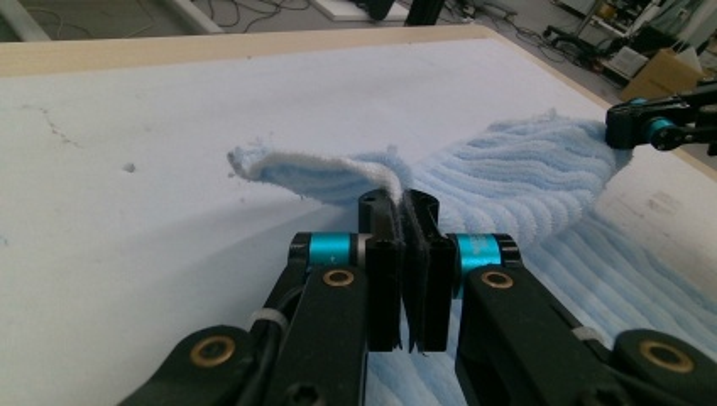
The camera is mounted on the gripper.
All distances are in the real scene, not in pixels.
From the spot at (555,32) to the spot at (110,327) it is 3.85 m.
The vector from the spot at (325,384) to the spot at (85,303) has a length of 0.14 m.
The image puts the spot at (325,384) at a depth of 0.05 m.
The vector from the spot at (36,97) to the spot at (222,75) has a length of 0.11 m.
The depth of the spot at (110,327) is 0.14 m.
Between the spot at (164,176) and the spot at (222,75), the one that lies farther from the camera is the spot at (222,75).
The camera is separated from the spot at (85,303) by 0.14 m.
Relative to the camera, the spot at (555,32) sits at a depth of 3.18 m.
